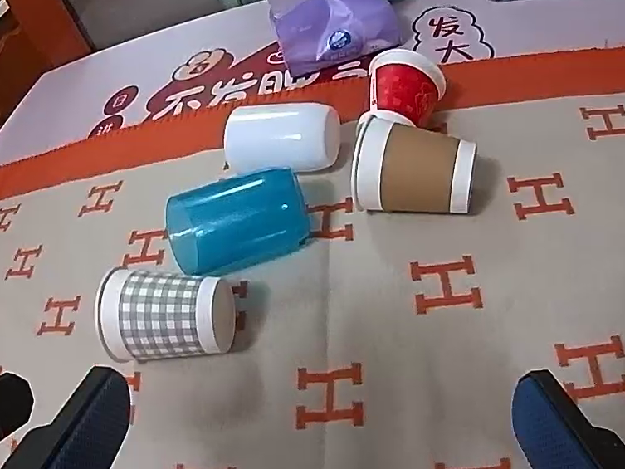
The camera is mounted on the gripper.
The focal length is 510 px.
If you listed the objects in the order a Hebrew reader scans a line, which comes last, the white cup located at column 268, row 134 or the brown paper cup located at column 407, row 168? the white cup
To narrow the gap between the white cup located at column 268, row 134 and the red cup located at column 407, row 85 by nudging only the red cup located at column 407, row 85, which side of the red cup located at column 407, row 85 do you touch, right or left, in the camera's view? right
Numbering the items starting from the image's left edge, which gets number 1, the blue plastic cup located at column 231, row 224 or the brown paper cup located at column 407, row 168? the blue plastic cup
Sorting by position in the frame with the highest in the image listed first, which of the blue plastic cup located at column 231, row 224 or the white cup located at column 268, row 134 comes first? the white cup
